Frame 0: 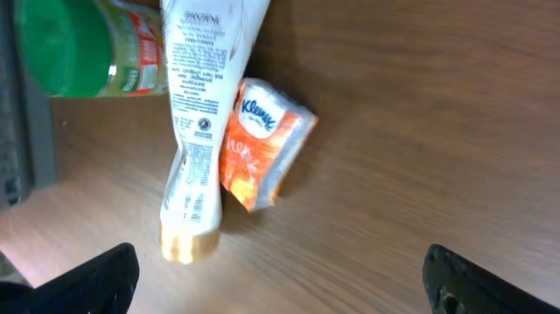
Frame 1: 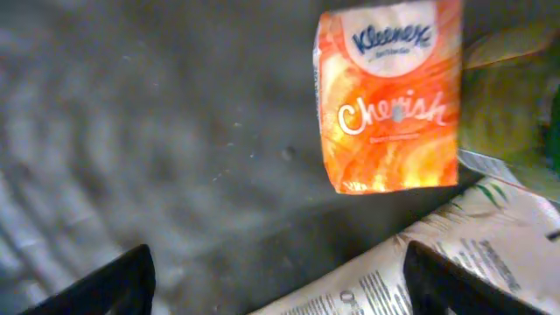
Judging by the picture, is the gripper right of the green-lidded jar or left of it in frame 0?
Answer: right
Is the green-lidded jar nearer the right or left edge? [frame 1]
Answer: right
